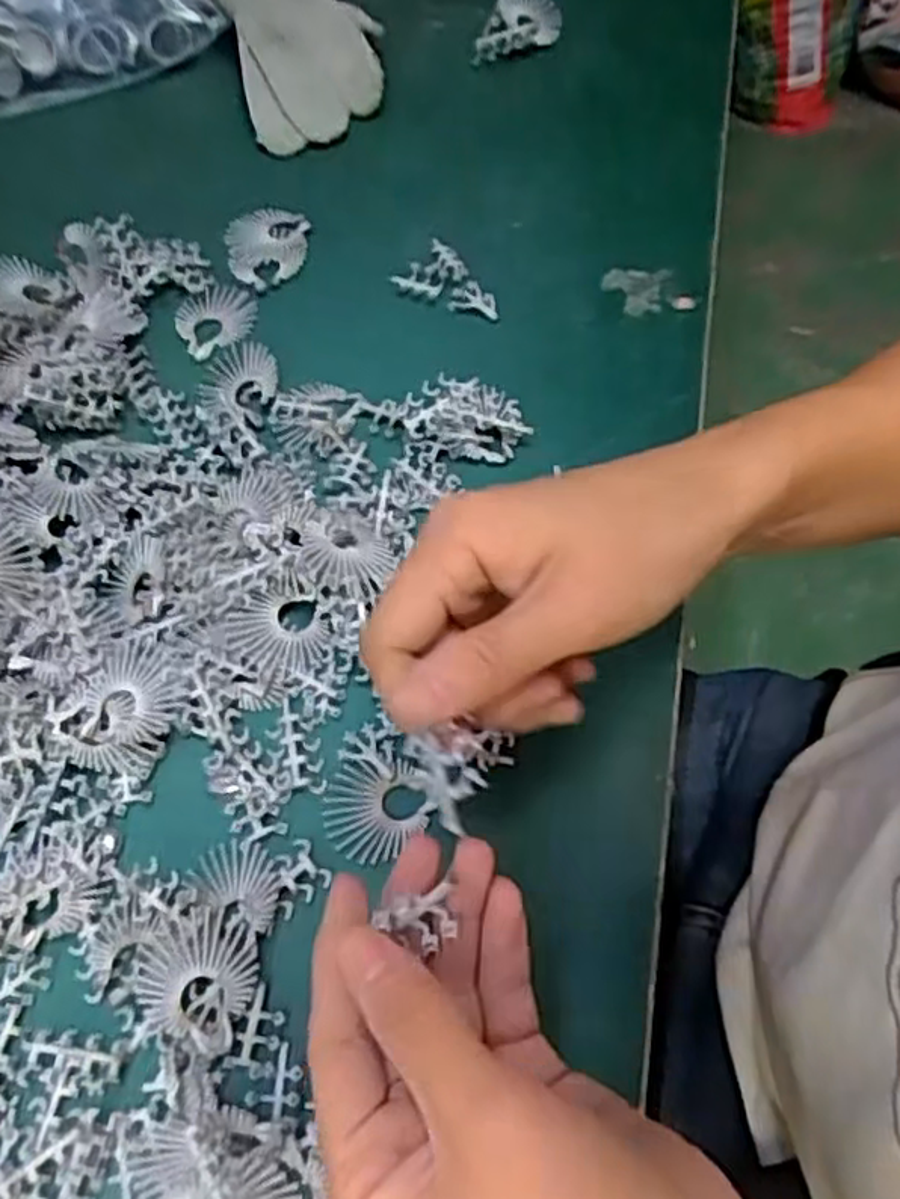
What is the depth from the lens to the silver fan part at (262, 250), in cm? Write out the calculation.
Edge pixels: (224, 243), (308, 243)
Real size across the line of sight ~ 4.4 cm
Apparent size = 308 - 224 = 84 px
Focal length ~ 960 px
Distance from the camera = focal length * real size / apparent size = 960 * 4.4 / 84 = 50.3 cm
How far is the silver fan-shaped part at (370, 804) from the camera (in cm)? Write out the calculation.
Edge pixels: (374, 755), (374, 867)
Real size across the line of sight ~ 4.2 cm
Apparent size = 867 - 755 = 112 px
Distance from the camera = focal length * real size / apparent size = 960 * 4.2 / 112 = 36.0 cm
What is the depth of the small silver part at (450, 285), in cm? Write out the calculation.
Edge pixels: (430, 243), (498, 319)
Real size across the line of sight ~ 5.1 cm
Apparent size = sqrt((498 - 430)**2 + (319 - 243)**2) = 102 px
Distance from the camera = focal length * real size / apparent size = 960 * 5.1 / 102 = 48.0 cm
